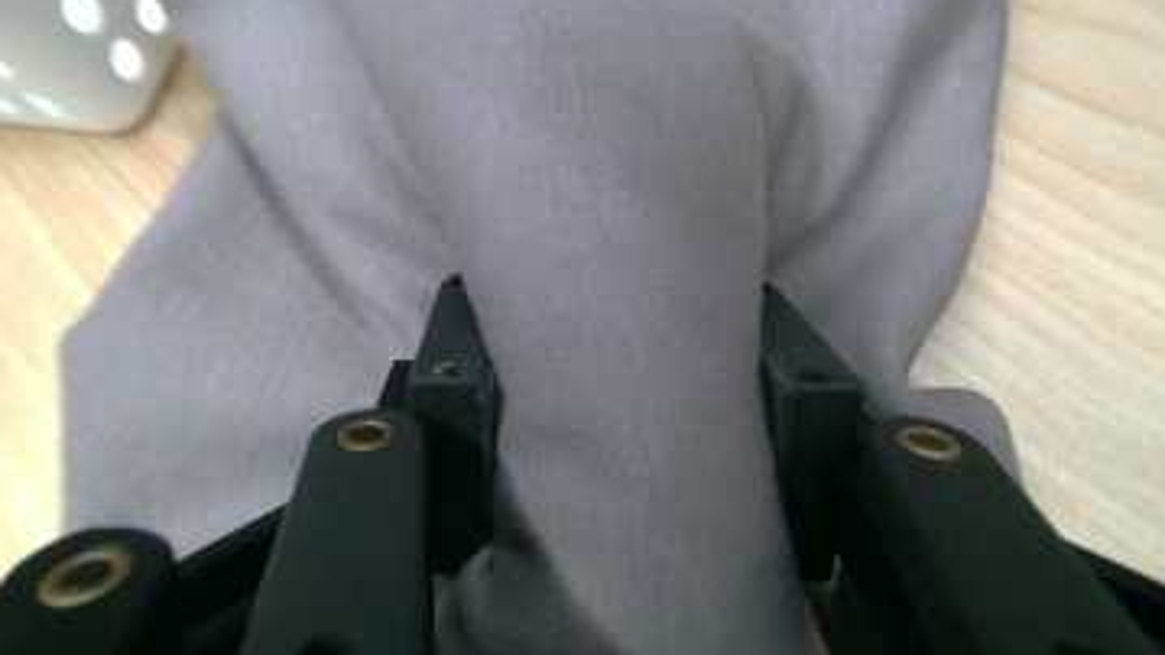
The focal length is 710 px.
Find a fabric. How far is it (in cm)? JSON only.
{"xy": [614, 95], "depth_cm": 8.3}
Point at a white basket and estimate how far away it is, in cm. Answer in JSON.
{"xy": [4, 14], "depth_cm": 13.2}
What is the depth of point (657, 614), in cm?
6.8
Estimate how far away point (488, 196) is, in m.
0.082
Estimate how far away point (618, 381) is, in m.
0.075
